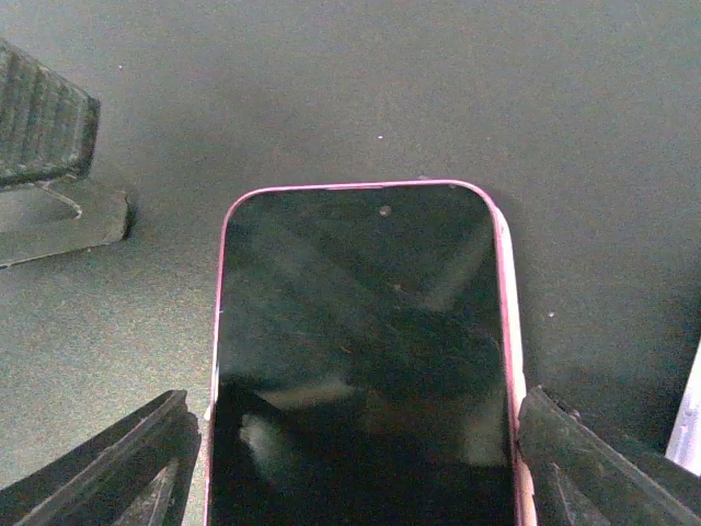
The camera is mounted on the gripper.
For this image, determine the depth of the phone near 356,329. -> ~105 mm
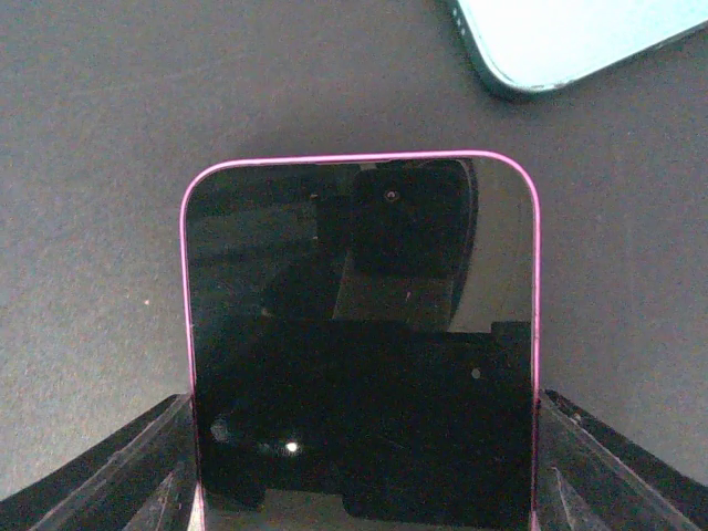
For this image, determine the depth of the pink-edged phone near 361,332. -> ~86 mm
